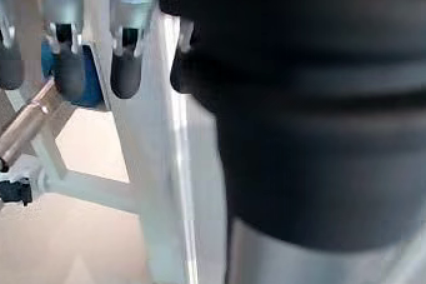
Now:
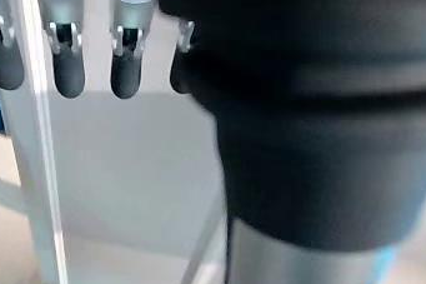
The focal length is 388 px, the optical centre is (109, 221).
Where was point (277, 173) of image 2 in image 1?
on the gripper
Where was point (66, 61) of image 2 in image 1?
on the gripper
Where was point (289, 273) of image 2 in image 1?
on the gripper
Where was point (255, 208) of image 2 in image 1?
on the gripper
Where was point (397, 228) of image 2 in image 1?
on the gripper
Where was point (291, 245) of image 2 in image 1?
on the gripper
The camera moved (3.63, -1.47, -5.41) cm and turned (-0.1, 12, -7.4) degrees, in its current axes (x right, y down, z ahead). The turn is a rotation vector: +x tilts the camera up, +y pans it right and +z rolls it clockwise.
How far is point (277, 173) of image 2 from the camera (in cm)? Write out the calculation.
Same point in image 1: it moves with the camera, so can't triangulate
Estimated depth ≈ 6.2 cm
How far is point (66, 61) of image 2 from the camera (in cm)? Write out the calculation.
Same point in image 1: it moves with the camera, so can't triangulate
Estimated depth ≈ 16.2 cm
